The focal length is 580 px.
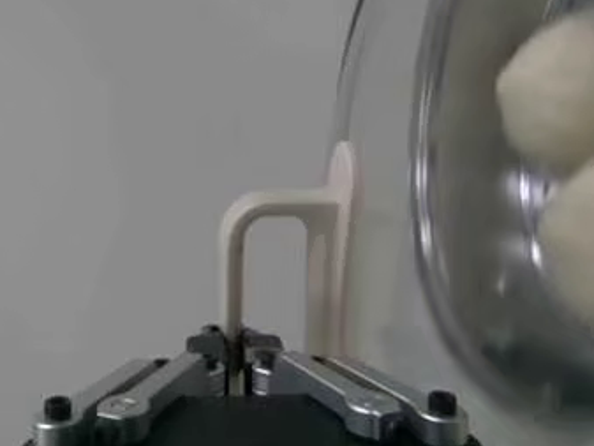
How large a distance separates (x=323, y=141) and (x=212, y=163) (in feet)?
0.38

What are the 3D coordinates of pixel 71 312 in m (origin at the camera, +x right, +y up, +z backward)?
(-0.246, -0.099, -0.607)

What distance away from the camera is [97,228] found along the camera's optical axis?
0.59 m

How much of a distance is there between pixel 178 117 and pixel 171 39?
7.6cm

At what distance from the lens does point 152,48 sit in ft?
1.81

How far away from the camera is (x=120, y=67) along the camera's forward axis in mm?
551

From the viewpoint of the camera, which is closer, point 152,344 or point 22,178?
point 22,178

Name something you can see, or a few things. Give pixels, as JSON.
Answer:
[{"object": "glass", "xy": [460, 140]}]

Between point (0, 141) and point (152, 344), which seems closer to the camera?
point (0, 141)

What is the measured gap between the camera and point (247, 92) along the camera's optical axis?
580 millimetres

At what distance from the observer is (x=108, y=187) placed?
57.7 cm

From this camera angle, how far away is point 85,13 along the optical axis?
0.54 meters

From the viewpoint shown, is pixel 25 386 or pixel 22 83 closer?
pixel 22 83

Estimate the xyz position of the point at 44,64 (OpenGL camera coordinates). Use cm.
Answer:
(-24.9, 15.7, -53.9)

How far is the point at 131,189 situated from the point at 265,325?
208 millimetres

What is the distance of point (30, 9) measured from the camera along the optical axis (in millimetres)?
526

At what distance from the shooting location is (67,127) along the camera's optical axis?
55.5 cm
